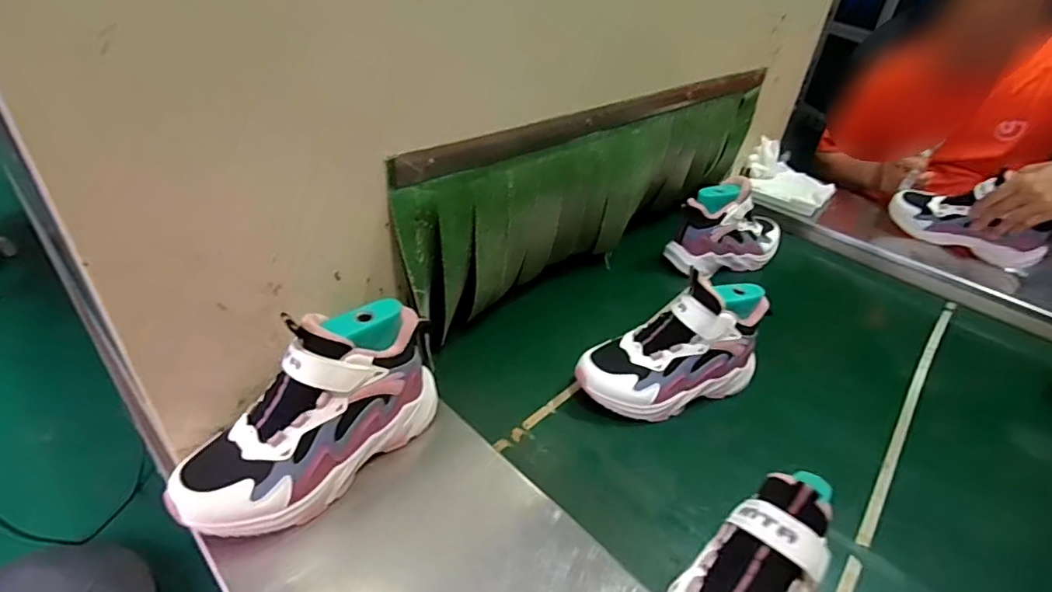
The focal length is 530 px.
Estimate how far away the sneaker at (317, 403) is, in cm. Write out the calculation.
Edges: (398, 300), (232, 537)
Real span across the view ≈ 24.7 cm
Span in pixels = √((398 − 232)² + (537 − 300)²) = 289 px
Depth = focal length × real span / span in pixels = 530 × 24.7 / 289 = 45.3 cm
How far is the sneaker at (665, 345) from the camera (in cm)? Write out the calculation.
Edges: (602, 407), (761, 286)
Real span across the view ≈ 22.9 cm
Span in pixels = √((761 − 602)² + (407 − 286)²) = 200 px
Depth = focal length × real span / span in pixels = 530 × 22.9 / 200 = 60.7 cm
